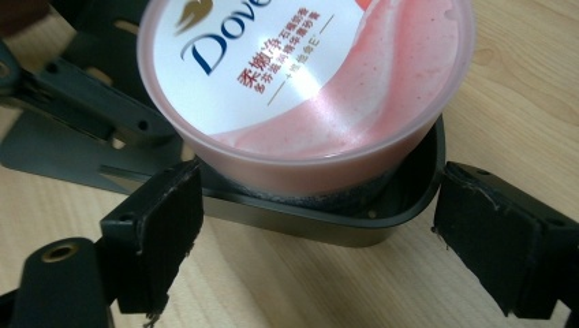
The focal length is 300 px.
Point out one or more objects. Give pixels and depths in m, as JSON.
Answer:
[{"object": "tub", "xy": [307, 82], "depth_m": 0.077}]

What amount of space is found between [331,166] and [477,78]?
13.5 centimetres

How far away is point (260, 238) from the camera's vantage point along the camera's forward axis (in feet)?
0.442

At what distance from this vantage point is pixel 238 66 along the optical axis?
0.082 m

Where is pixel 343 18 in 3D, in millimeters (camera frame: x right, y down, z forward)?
(16, -42, 85)

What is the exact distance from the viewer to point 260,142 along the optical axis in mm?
71

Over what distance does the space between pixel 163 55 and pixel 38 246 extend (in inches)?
4.85

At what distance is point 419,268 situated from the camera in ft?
0.406

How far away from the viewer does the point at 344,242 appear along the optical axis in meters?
0.122

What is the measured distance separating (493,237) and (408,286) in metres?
0.063

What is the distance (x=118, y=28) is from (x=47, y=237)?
13.8 cm

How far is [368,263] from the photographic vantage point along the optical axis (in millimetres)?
127

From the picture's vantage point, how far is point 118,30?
0.645 ft

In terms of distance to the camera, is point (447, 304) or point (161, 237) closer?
point (161, 237)

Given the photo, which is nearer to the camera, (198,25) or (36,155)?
(198,25)

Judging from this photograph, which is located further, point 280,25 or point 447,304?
point 447,304

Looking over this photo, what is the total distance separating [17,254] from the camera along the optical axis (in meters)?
0.142

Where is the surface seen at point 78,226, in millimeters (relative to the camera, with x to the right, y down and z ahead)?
(-103, 31, 145)
